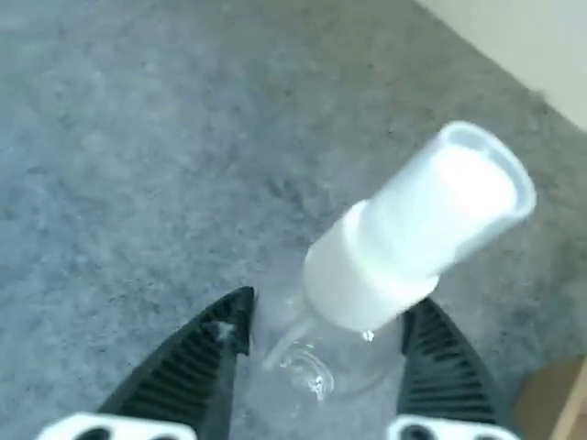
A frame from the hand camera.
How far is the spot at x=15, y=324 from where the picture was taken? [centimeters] I'd estimate 17.4 cm.
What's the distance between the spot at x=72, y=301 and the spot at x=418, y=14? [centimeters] Estimated: 30.7 cm.
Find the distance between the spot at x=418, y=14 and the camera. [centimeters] It's 32.3 cm away.
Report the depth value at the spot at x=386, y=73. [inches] 11.2 in.
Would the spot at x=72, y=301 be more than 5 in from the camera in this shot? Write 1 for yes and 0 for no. 1
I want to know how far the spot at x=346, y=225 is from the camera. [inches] Depth: 3.0 in.
